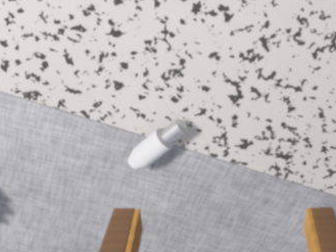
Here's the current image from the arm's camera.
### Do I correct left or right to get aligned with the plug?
Left.

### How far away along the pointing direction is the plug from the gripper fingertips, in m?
0.089 m.

